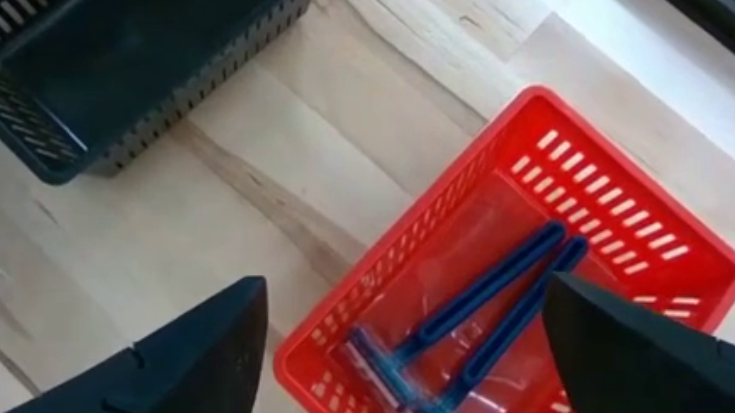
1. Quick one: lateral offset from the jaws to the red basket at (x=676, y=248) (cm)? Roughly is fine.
right 12 cm
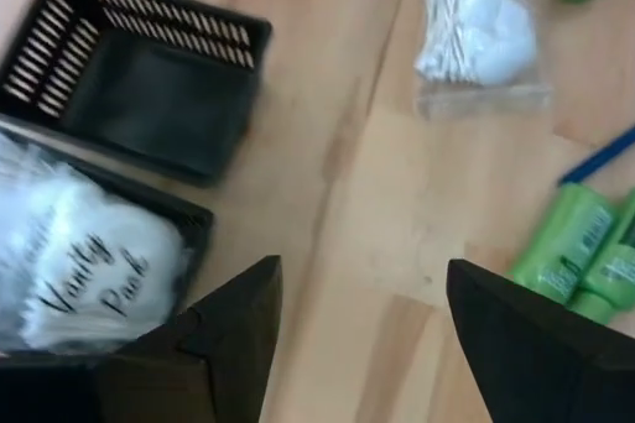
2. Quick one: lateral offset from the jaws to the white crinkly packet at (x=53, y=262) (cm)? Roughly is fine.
left 15 cm
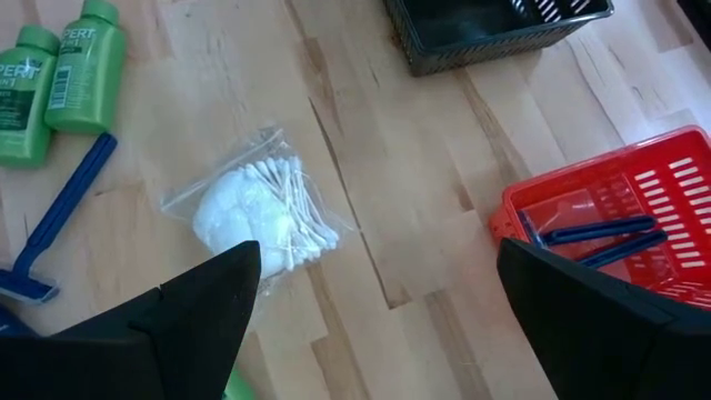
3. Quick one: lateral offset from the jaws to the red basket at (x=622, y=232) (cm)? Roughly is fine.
right 19 cm
